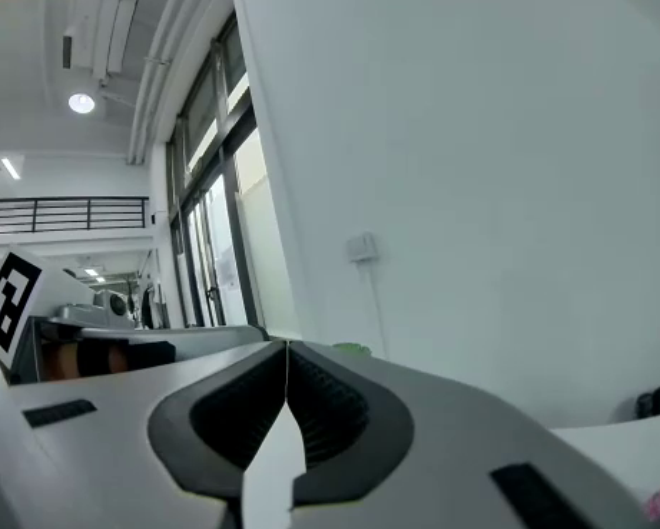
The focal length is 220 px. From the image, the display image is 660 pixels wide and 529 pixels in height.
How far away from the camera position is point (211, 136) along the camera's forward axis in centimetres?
213.6

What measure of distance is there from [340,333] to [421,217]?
0.519 m

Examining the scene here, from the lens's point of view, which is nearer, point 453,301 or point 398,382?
point 398,382

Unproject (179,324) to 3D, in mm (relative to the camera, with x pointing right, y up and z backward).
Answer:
(-2767, -1215, -3409)

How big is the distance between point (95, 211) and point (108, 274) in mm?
1473

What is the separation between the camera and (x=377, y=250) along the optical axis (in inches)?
27.91

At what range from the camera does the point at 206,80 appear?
2.228 meters

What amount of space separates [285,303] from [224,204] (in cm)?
124.1

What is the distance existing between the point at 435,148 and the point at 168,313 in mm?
4468

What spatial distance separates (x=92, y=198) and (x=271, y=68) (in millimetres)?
5251

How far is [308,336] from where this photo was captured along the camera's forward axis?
36.50 inches

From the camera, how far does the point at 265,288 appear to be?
1.726m

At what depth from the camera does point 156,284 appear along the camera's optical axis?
3.178 m

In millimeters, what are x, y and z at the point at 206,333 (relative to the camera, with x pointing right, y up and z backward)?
(-62, -37, -98)

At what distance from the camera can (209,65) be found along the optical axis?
2164 millimetres

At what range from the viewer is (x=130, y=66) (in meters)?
1.798

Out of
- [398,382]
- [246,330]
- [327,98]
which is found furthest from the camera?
[327,98]

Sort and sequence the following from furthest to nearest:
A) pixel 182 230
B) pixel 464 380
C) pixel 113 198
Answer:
1. pixel 113 198
2. pixel 182 230
3. pixel 464 380

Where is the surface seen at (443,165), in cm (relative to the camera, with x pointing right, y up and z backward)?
(32.0, 26.1, -53.9)

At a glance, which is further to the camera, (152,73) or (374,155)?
(152,73)

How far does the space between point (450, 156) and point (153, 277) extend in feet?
15.791

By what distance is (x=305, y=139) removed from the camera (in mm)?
815

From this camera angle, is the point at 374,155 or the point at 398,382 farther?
the point at 374,155
